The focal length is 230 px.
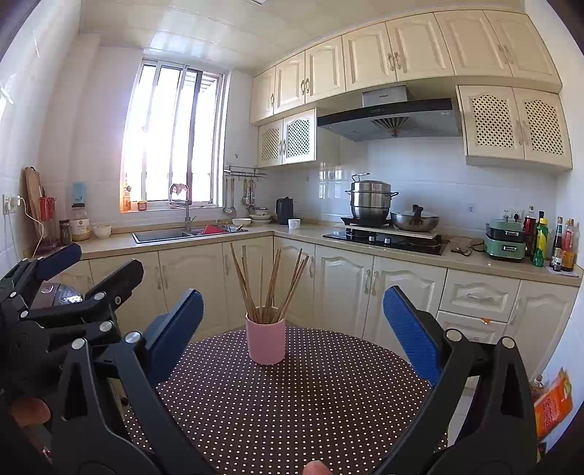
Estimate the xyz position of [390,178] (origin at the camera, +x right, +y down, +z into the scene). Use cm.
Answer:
(74.2, -36.4, 156.9)

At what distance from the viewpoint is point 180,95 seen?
158.3 centimetres

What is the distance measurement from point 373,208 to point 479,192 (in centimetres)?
77.1

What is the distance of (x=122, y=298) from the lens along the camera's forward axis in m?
0.100

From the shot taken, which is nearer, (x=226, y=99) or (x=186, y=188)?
(x=186, y=188)

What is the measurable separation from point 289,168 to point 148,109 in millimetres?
1468

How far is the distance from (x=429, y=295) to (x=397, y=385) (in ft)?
2.428

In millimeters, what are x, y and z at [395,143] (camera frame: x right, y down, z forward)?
(777, -626, 1507)

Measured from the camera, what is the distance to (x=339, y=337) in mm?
506

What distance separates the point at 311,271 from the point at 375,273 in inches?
17.75

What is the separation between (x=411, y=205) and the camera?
4.816 feet

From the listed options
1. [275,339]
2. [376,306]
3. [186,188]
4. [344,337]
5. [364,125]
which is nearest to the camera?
[275,339]

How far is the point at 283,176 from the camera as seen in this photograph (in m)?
2.380

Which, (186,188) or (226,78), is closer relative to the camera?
(186,188)

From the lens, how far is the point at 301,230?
5.530ft

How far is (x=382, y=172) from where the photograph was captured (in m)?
1.618

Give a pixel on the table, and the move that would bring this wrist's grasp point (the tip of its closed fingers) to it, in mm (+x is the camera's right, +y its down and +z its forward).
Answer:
(292, 402), offset (-1, 269, 171)

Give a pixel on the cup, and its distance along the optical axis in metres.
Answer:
(266, 342), 0.395 metres

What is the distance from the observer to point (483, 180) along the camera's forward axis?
106.2 centimetres
